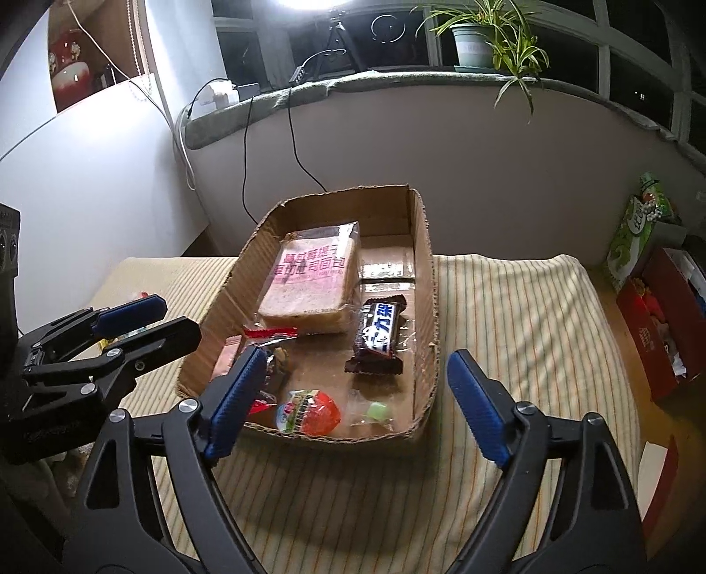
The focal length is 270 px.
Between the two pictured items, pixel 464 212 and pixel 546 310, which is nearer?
pixel 546 310

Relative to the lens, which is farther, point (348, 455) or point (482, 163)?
point (482, 163)

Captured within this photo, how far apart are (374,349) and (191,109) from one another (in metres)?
0.69

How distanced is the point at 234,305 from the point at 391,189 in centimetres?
20.7

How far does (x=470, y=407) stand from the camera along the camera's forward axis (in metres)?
0.09

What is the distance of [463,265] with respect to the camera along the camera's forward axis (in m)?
0.28

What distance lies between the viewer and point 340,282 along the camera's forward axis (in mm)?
238

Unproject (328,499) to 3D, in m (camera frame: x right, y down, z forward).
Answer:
(-0.017, 0.150, 0.140)

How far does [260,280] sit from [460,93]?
471mm

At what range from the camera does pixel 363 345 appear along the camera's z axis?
19.4cm

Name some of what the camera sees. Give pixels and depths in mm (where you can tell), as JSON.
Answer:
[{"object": "jelly cup", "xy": [308, 408], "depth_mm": 169}, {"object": "cardboard box", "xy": [423, 247]}, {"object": "green bag", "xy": [636, 225]}, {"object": "red box", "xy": [662, 318]}, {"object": "bagged bread slice", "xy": [308, 282], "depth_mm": 245}]

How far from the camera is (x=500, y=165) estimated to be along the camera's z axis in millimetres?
469

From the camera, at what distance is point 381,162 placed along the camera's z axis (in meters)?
0.53

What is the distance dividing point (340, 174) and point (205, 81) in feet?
1.96

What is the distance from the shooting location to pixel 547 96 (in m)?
0.33

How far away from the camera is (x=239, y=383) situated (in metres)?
0.09

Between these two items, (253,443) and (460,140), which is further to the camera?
(460,140)

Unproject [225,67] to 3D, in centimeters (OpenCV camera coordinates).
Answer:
(-45.3, -73.9, 65.7)
